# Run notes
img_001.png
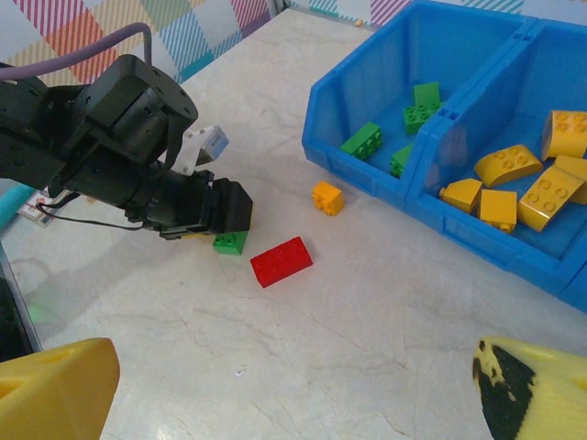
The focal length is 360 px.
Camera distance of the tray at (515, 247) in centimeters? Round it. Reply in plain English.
Depth: 31 cm.
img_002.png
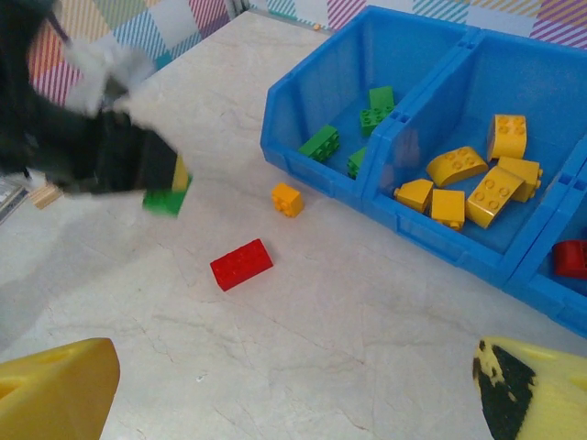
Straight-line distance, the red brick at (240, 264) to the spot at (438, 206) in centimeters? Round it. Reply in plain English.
The distance is about 22 cm.
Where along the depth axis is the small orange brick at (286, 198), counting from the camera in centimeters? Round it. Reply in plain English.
42 cm from the camera.
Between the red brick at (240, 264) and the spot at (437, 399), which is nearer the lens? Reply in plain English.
The spot at (437, 399) is closer.
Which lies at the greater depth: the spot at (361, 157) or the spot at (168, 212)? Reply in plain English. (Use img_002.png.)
I think the spot at (361, 157).
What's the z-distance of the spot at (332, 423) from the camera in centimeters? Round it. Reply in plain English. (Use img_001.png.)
The depth is 32 cm.
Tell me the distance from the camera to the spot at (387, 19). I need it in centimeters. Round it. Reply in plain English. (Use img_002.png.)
About 46 cm.
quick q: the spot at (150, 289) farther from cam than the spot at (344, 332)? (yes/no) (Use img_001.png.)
Yes
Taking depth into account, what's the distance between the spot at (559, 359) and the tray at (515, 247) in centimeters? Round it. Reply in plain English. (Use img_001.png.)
About 27 cm apart.
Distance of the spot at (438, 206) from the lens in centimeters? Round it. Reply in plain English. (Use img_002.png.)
Estimated at 38 cm.
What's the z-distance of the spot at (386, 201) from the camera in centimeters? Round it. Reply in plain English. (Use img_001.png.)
40 cm.
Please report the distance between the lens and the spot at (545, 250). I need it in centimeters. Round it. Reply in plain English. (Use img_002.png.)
It's 28 cm away.
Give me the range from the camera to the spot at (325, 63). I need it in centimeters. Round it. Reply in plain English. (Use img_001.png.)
63 cm, roughly.
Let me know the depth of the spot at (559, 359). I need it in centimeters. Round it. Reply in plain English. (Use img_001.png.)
Maybe 7 cm.
